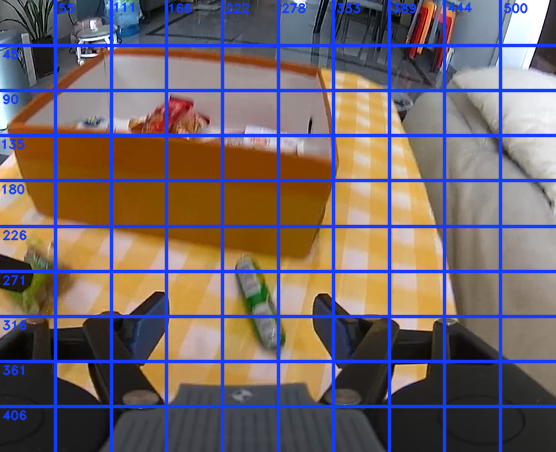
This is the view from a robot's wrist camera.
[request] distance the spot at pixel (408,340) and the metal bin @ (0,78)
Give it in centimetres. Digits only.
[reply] 154.9
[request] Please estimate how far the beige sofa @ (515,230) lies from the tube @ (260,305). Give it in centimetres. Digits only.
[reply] 44.4
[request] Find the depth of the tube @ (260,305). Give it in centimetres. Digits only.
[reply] 26.6
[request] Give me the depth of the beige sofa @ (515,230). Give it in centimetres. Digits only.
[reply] 45.8
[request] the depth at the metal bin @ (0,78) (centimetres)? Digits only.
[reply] 94.5
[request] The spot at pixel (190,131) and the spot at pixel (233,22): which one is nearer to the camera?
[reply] spot at pixel (190,131)
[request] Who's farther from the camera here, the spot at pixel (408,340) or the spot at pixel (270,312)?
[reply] spot at pixel (270,312)
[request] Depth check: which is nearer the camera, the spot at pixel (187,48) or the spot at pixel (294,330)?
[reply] spot at pixel (294,330)
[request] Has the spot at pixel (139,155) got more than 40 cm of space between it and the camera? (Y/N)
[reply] N
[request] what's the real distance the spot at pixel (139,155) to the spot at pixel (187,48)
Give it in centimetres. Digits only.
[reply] 205.9
